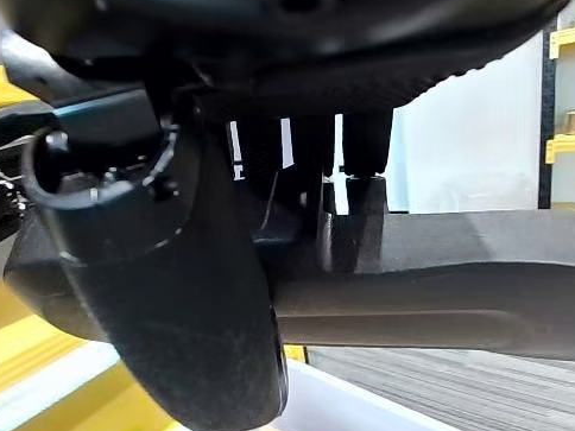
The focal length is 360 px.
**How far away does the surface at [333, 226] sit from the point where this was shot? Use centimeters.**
The surface at [333, 226] sits about 10.8 cm away.

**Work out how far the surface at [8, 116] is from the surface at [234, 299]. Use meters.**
Best guess: 0.177 m.

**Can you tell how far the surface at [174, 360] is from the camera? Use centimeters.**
Its depth is about 7.7 cm.

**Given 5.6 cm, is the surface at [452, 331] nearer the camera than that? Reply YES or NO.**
NO

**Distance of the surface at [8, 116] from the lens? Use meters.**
The depth is 0.175 m.

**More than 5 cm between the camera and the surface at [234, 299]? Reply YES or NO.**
YES

